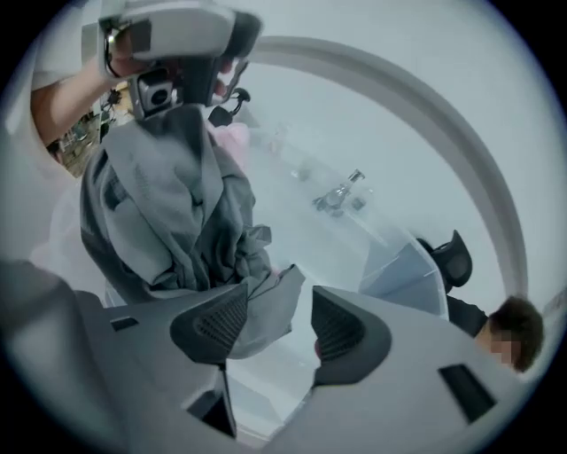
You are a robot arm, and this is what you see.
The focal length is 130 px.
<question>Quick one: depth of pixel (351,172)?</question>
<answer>Pixel (351,172) sits about 69.3 cm away.</answer>
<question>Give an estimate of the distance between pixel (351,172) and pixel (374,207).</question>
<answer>They're about 24.4 cm apart.</answer>
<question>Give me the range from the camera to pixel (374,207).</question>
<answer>Looks like 68.7 cm.</answer>
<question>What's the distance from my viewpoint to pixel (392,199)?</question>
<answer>Close to 60.4 cm.</answer>
